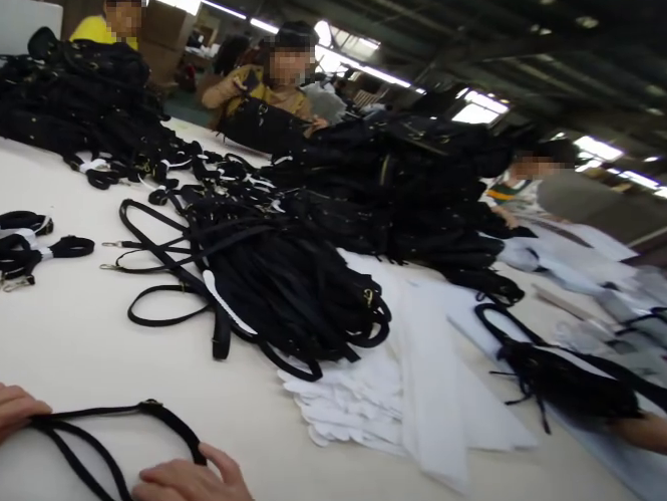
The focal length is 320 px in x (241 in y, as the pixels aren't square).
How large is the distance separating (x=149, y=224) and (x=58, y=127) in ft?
1.442

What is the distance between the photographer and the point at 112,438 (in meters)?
0.276

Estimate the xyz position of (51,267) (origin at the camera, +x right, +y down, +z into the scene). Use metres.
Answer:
(-0.441, 0.033, 0.404)

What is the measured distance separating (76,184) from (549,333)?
149.2cm

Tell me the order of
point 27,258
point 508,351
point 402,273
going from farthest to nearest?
point 402,273 → point 508,351 → point 27,258

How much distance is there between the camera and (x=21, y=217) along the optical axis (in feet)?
1.357

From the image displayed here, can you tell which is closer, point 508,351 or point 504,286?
point 508,351

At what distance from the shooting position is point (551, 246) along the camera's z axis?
7.336 feet

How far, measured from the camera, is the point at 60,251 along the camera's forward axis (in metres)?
0.430

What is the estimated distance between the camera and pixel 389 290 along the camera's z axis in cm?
93.1

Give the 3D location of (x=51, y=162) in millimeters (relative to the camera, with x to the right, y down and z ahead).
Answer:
(-662, -305, 618)

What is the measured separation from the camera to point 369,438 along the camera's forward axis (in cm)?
48.9

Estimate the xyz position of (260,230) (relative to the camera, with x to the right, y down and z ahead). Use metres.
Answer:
(-0.143, -0.058, 0.682)

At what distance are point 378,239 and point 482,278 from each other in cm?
44.3

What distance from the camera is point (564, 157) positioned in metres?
2.417

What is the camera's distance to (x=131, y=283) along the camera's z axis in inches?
18.65

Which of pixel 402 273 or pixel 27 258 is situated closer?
pixel 27 258

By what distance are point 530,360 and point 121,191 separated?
1.085m

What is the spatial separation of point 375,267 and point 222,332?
61.5 cm

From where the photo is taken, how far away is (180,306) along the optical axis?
19.22 inches

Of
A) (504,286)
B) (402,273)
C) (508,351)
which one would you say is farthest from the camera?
(504,286)

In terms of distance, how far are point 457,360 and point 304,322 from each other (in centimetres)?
42.0

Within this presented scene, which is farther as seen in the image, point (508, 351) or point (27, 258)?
point (508, 351)
